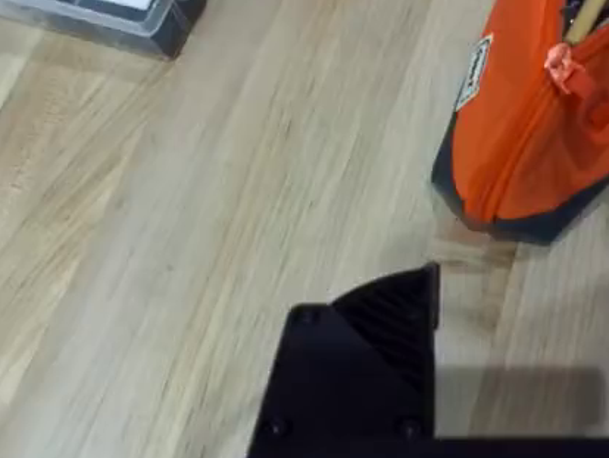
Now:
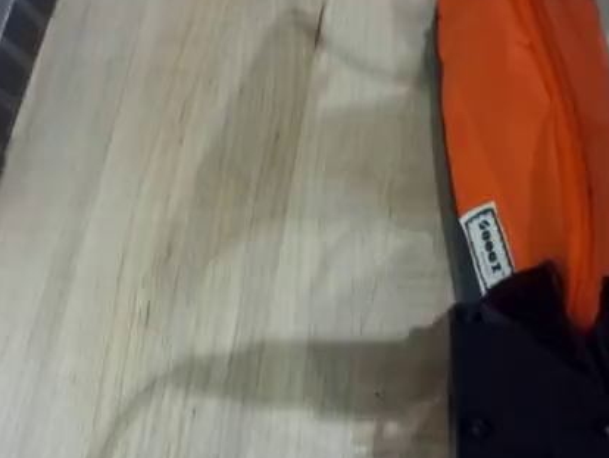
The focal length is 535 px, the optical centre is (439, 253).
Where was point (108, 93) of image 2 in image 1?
out of view
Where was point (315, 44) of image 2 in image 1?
out of view
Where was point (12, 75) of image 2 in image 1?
out of view
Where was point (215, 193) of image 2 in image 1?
[354, 47]
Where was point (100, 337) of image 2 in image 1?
[252, 139]
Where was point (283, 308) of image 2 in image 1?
[391, 141]
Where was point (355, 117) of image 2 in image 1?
[475, 3]
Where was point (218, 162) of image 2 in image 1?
[360, 25]
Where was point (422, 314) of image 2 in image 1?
hidden
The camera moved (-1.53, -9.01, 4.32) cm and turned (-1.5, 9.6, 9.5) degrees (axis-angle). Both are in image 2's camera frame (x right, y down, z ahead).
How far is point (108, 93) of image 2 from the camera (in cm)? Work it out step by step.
Match in image 1: out of view, so can't triangulate
Estimated depth ≈ 27.6 cm
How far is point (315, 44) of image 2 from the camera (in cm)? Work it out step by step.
Match in image 1: out of view, so can't triangulate
Estimated depth ≈ 29.4 cm
